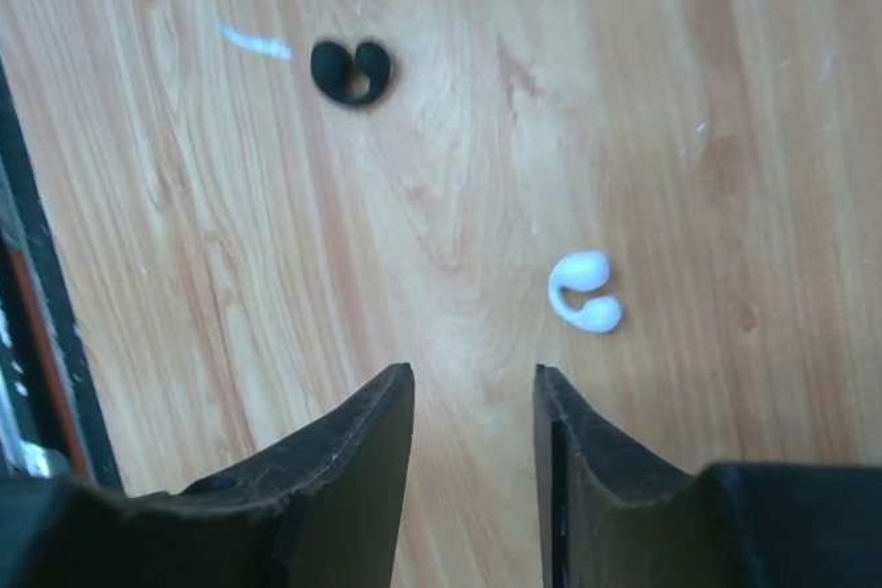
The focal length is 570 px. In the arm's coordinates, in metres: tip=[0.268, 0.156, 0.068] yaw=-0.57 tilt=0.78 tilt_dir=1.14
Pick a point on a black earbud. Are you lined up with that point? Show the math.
Black earbud: pixel (331, 65)
Spot straight below the gripper: (496, 346)
Error right in the image: about -0.054 m
Error up in the image: about 0.097 m
Image right, in the arm's axes = (cos(yaw), sin(yaw)) = (cos(-0.57), sin(-0.57)) = (0.842, -0.540)
Image up, in the arm's axes = (-sin(yaw), cos(yaw)) = (0.540, 0.842)
Move = error right * image right + error up * image up = -0.054 * (0.842, -0.540) + 0.097 * (0.540, 0.842) = (0.007, 0.111) m
Target = tip + move = (0.268, 0.156) + (0.007, 0.111) = (0.275, 0.267) m
Distance to move = sqrt(0.007^2 + 0.111^2) = 0.111 m
Lined up (within 0.02 m)? 0.111 >= 0.02, so no
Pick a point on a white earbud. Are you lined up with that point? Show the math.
White earbud: pixel (582, 272)
Spot straight below the gripper: (496, 346)
Error right in the image: about 0.030 m
Error up in the image: about 0.027 m
Image right, in the arm's axes = (cos(yaw), sin(yaw)) = (cos(-0.57), sin(-0.57)) = (0.842, -0.540)
Image up, in the arm's axes = (-sin(yaw), cos(yaw)) = (0.540, 0.842)
Move = error right * image right + error up * image up = 0.030 * (0.842, -0.540) + 0.027 * (0.540, 0.842) = (0.040, 0.007) m
Target = tip + move = (0.268, 0.156) + (0.040, 0.007) = (0.308, 0.163) m
Distance to move = sqrt(0.040^2 + 0.007^2) = 0.041 m
Lined up (within 0.02 m)? 0.041 >= 0.02, so no
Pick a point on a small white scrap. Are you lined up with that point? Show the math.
Small white scrap: pixel (269, 47)
Spot straight below the gripper: (496, 346)
Error right in the image: about -0.084 m
Error up in the image: about 0.110 m
Image right, in the arm's axes = (cos(yaw), sin(yaw)) = (cos(-0.57), sin(-0.57)) = (0.842, -0.540)
Image up, in the arm's axes = (-sin(yaw), cos(yaw)) = (0.540, 0.842)
Move = error right * image right + error up * image up = -0.084 * (0.842, -0.540) + 0.110 * (0.540, 0.842) = (-0.011, 0.138) m
Target = tip + move = (0.268, 0.156) + (-0.011, 0.138) = (0.257, 0.294) m
Distance to move = sqrt((-0.011)^2 + 0.138^2) = 0.138 m
Lined up (within 0.02 m)? 0.138 >= 0.02, so no
